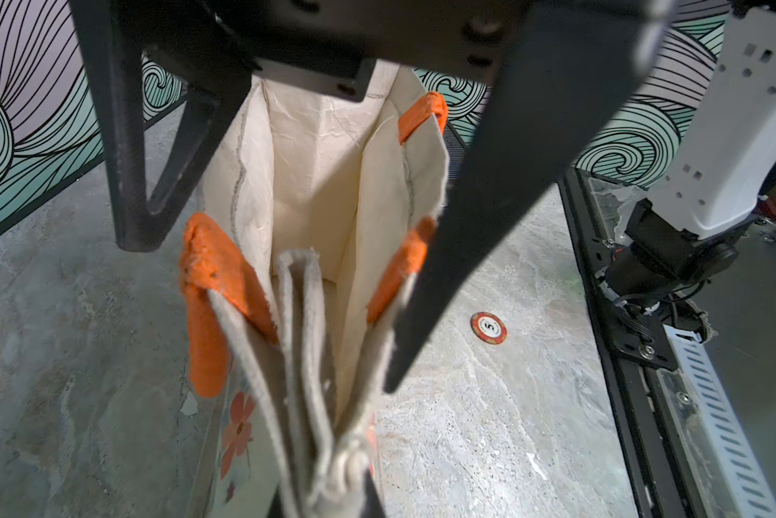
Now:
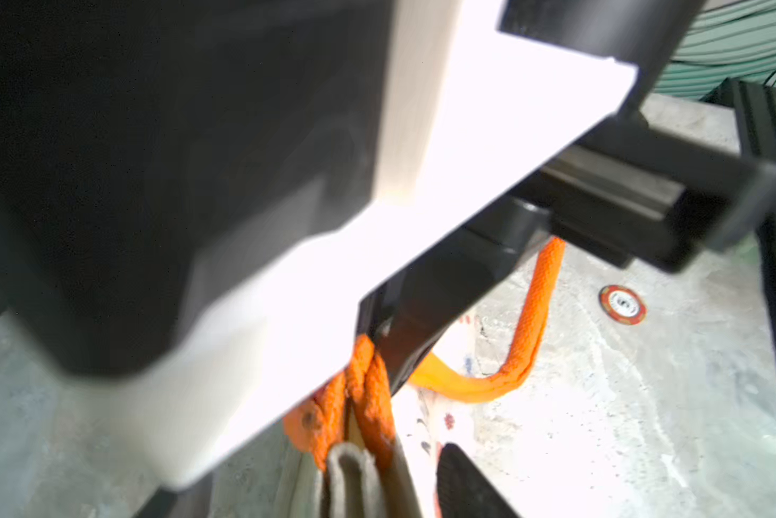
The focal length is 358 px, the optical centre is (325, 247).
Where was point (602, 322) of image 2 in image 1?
[474, 343]
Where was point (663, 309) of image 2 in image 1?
[520, 331]
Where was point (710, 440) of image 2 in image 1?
[561, 436]
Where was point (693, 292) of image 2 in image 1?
[540, 316]
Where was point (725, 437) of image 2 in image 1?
[572, 432]
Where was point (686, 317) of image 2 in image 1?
[536, 336]
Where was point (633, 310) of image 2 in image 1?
[497, 332]
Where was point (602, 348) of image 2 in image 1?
[475, 365]
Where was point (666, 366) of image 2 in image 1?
[524, 376]
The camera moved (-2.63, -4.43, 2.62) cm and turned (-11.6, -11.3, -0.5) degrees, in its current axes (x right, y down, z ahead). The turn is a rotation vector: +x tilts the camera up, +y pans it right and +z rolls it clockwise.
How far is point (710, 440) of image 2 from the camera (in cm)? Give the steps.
Same point in image 1: (561, 436)
Lens distortion: small, but non-square pixels can throw off triangulation
Depth by eye ~ 29.5 cm
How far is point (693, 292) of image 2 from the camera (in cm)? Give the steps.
Same point in image 1: (540, 316)
Lens distortion: small
Corrected for the turn = (540, 316) rotated by (11.6, 11.3, 0.5) degrees = (644, 250)
Disparity in x = 644 - 693 = -49 px
Pixels from centre = 644 - 325 = 319 px
Depth = (focal length * move right - pixels from centre * move ahead) / disparity = (358 * (-2.63) - 319 * 2.62) / (-49) = (-941.54 - 835.78) / (-49) = -1777.32 / (-49) = 36.3 cm
